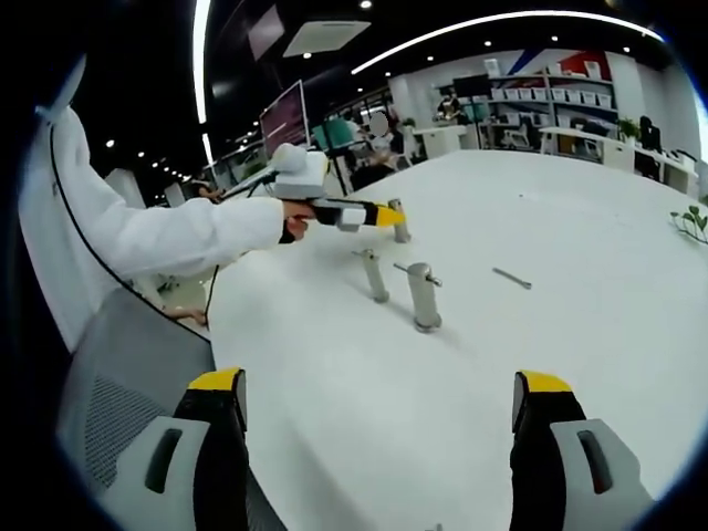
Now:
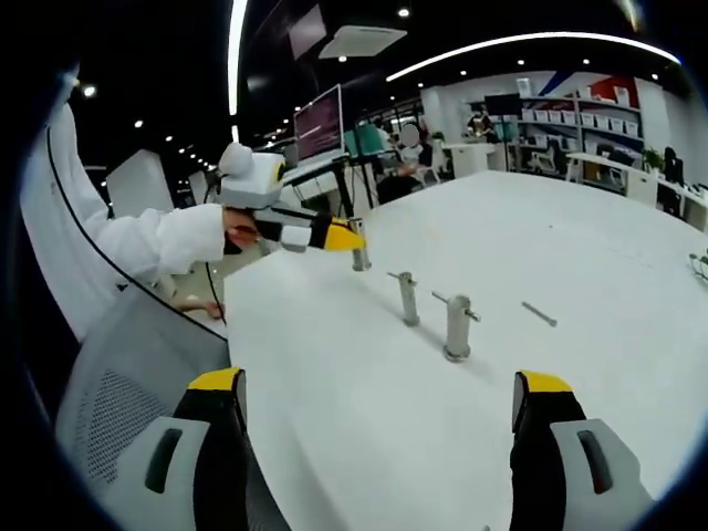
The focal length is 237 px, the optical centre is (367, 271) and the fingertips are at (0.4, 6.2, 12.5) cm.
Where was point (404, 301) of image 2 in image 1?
[369, 278]
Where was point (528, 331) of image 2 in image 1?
[501, 296]
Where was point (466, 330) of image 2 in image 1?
[432, 299]
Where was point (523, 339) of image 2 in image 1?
[495, 304]
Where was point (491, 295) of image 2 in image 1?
[460, 265]
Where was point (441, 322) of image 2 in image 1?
[406, 293]
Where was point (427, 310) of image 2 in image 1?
[392, 283]
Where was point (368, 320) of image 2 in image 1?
[339, 301]
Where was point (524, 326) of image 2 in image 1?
[496, 292]
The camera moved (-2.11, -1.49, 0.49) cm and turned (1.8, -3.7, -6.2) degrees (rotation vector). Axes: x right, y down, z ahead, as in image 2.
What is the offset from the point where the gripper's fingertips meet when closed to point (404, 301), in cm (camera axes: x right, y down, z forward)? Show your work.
Match in image 1: (369, 278)
Lens distortion: small
Corrected for the turn = (369, 278) rotated by (-1.8, 3.7, 6.2) degrees = (383, 286)
Disparity in x = 383 − 404 = -21 px
Pixels from centre = 383 − 367 = 16 px
Depth = (focal length × move right − pixels from centre × move ahead) / disparity = (237 × (-2.11) − 16 × 0.49) / (-21) = (-500.07 − 7.84) / (-21) = -507.91 / (-21) = 24.2 cm
Right of the camera = (x − centre x) × depth / focal length = (404 − 367) × 24.2 / 237 = 3.8 cm
Down from the camera = (y − centre y) × depth / focal length = (301 − 271) × 24.2 / 237 = 3.1 cm
From the fingertips = (right, down, depth) − fingertips = (3.8, 3.1, 24.2) − (0.4, 6.2, 12.5) = (3.4, -3.1, 11.7) cm
Between the fingers? no
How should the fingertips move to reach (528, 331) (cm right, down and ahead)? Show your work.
Match in image 1: (501, 296)
Lens distortion: too large to triangulate
Depth ≈ 20.0 cm
Right of the camera ≈ 16.8 cm
Down from the camera ≈ 6.2 cm
From the fingertips = (right, down, depth) − fingertips = (16.8, 6.2, 20.0) − (0.4, 6.2, 12.5) = (16.4, 0.0, 7.5) cm
Between the fingers? no
